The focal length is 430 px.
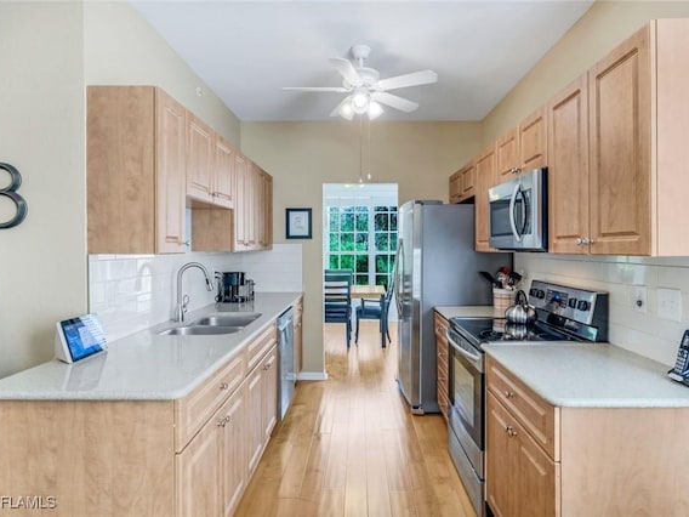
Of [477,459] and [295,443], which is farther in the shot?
[295,443]

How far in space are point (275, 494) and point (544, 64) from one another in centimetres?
327

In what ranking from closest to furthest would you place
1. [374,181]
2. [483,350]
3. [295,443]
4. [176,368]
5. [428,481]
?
[176,368]
[483,350]
[428,481]
[295,443]
[374,181]

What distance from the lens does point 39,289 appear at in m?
1.96

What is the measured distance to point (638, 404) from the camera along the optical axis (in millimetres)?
1335

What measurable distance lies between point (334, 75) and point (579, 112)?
1984mm

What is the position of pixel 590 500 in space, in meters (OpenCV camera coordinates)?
(0.81, 0.80, 1.38)

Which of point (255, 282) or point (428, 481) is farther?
point (255, 282)

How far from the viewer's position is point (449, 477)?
255cm

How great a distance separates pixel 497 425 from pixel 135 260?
6.86 ft

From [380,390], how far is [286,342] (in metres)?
1.20

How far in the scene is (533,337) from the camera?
2248mm

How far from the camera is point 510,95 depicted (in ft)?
11.7

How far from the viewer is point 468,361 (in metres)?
2.36

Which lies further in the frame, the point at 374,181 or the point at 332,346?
the point at 332,346

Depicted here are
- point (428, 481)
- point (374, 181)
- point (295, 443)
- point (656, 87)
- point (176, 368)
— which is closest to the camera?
point (656, 87)

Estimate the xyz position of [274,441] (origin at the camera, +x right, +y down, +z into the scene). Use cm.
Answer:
(-50, 131, 307)

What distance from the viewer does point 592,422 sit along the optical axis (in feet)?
4.52

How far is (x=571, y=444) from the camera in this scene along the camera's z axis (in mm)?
1384

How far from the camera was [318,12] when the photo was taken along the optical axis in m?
2.42

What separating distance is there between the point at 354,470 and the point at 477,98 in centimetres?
316

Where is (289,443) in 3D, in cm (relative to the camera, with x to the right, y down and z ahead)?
(-39, 131, 304)

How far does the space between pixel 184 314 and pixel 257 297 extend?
1.11 meters
